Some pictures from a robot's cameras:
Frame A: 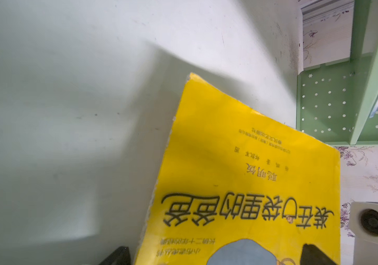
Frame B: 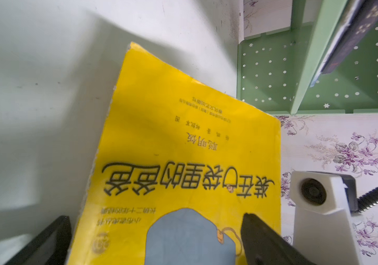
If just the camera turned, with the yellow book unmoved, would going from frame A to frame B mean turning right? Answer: yes
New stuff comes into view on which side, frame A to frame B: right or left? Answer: right
